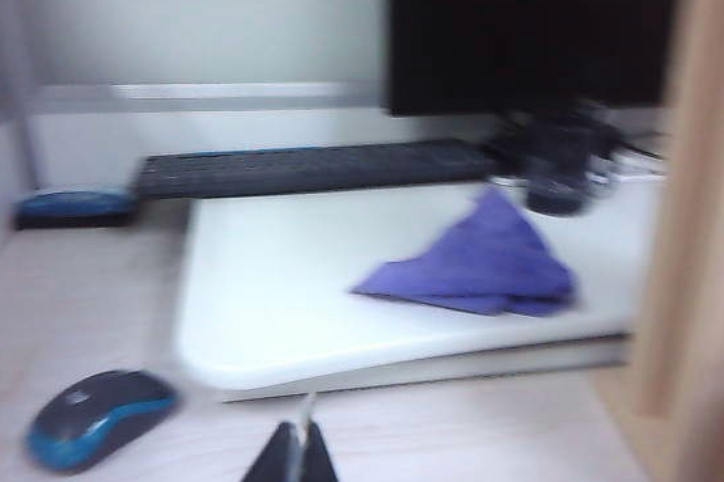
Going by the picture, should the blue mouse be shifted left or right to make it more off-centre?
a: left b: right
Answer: a
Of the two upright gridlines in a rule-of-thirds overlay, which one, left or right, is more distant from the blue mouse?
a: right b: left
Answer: a
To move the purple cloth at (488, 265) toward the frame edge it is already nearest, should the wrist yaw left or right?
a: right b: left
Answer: b
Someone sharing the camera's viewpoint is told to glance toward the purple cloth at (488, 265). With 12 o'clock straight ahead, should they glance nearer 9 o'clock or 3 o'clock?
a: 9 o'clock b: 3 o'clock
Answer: b
